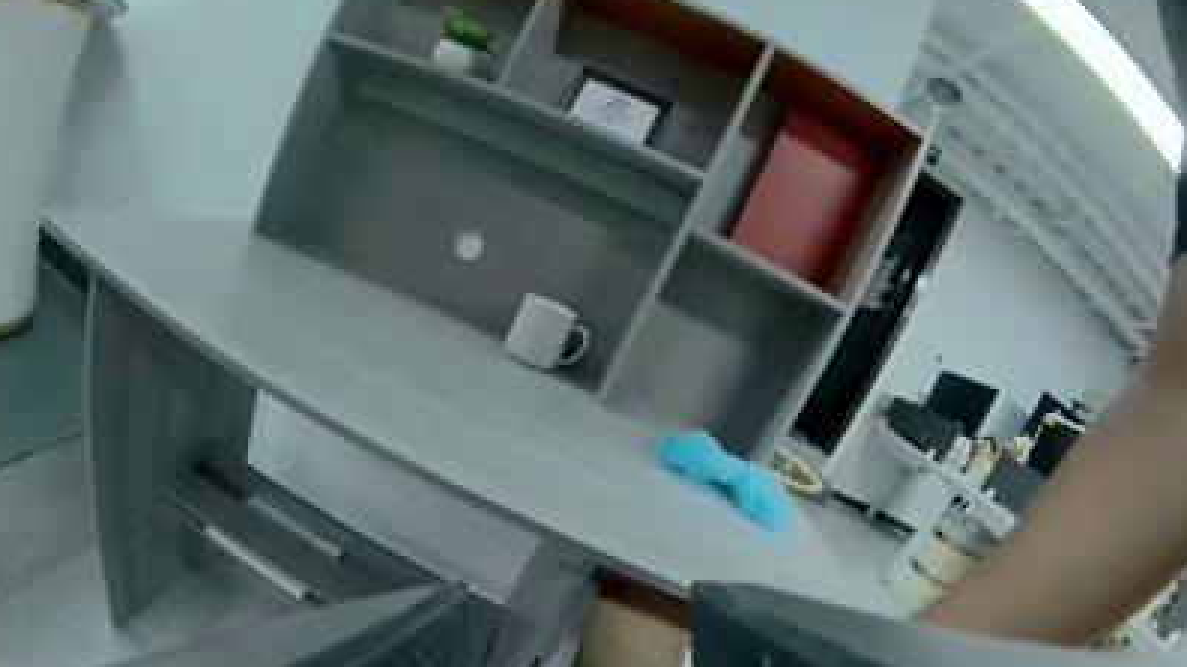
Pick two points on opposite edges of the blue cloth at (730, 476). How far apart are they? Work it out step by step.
True size ≈ 18.6 cm
Edge pixels: (666, 436), (795, 518)
Size in the image = √((795 - 666)² + (518 - 436)²) = 153 px
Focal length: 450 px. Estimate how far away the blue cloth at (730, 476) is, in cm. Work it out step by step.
Distance = focal length · true size / size in the image = 450 · 18.6 / 153 = 54.7 cm
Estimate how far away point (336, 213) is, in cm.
74.9
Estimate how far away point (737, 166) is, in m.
0.664
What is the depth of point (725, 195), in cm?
67.6
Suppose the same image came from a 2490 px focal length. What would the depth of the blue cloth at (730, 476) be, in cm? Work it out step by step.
Distance = focal length · true size / size in the image = 2490 · 18.6 / 153 = 302.7 cm
